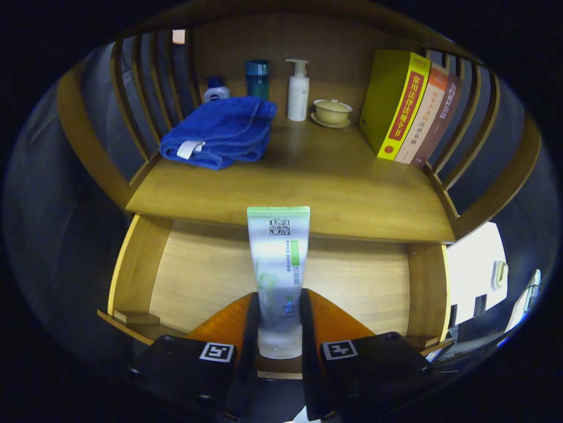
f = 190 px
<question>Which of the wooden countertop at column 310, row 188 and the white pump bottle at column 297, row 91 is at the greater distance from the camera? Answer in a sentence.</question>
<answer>The white pump bottle is further away.</answer>
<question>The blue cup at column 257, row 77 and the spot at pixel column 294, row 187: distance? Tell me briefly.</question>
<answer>Approximately 302 millimetres.</answer>
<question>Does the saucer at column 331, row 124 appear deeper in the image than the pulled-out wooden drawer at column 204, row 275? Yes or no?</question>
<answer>Yes.</answer>
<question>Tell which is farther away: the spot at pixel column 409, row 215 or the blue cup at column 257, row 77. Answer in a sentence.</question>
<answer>The blue cup at column 257, row 77, it's more distant.</answer>
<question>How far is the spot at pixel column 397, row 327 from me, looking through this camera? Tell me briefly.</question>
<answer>Around 241 millimetres.</answer>
